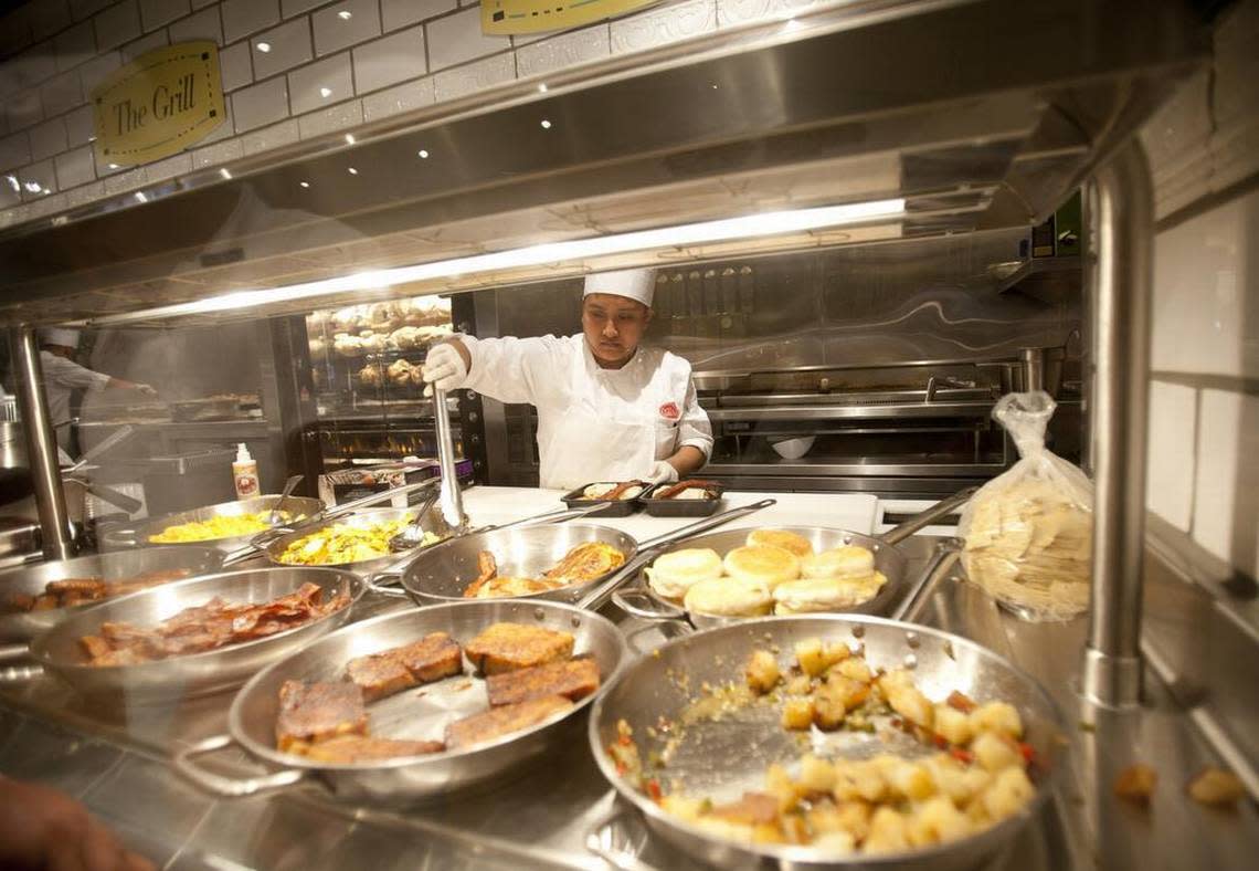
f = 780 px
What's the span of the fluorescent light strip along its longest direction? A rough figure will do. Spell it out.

Forty inches.

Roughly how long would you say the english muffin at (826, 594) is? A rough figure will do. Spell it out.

Five inches.

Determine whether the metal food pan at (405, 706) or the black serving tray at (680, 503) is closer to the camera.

The metal food pan.

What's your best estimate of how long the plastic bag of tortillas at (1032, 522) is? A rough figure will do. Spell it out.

Eleven inches.

